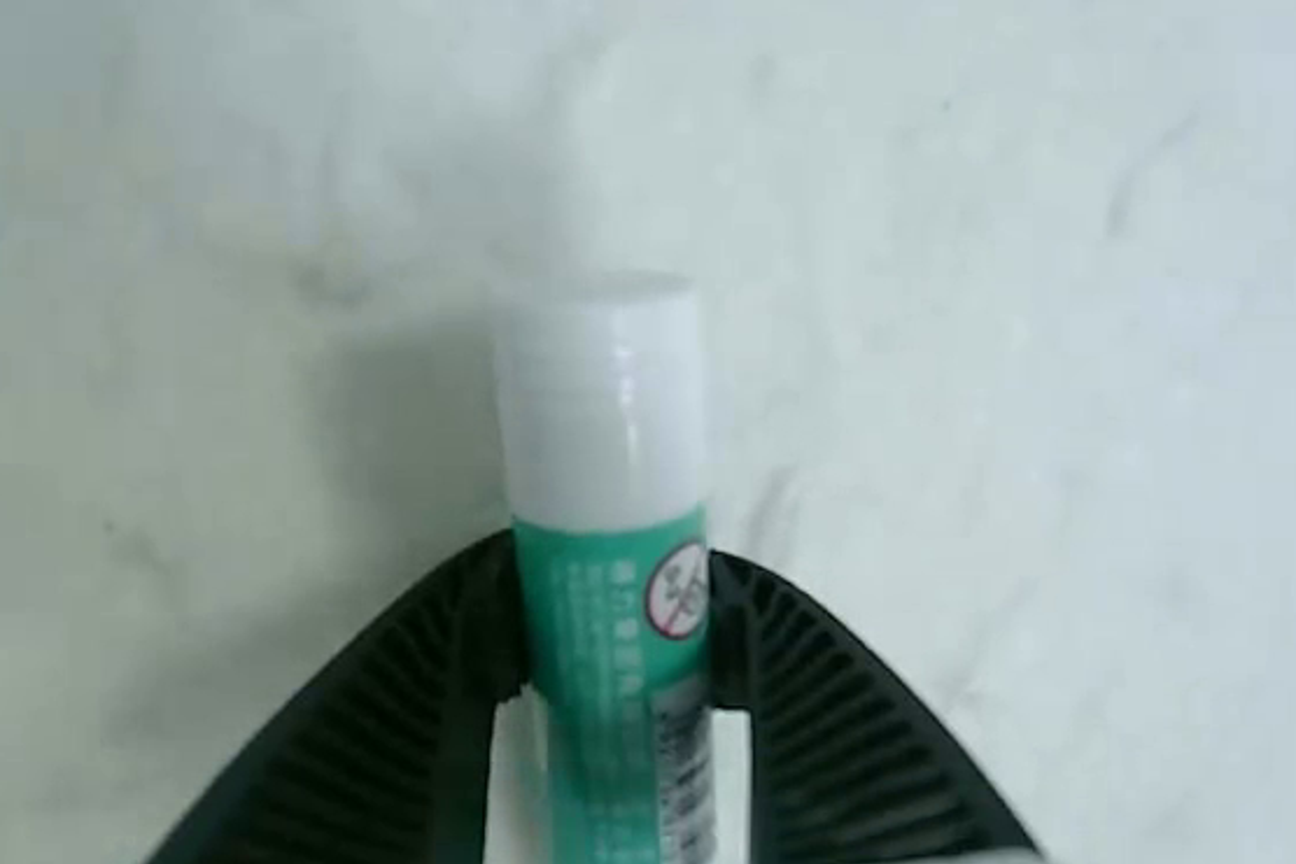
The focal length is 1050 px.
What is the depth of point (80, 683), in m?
0.127
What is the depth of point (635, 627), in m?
0.119
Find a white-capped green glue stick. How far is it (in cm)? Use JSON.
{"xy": [607, 671], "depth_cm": 12.0}
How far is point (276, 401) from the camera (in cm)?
13.1
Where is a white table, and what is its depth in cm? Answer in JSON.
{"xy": [1080, 255], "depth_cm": 15.0}
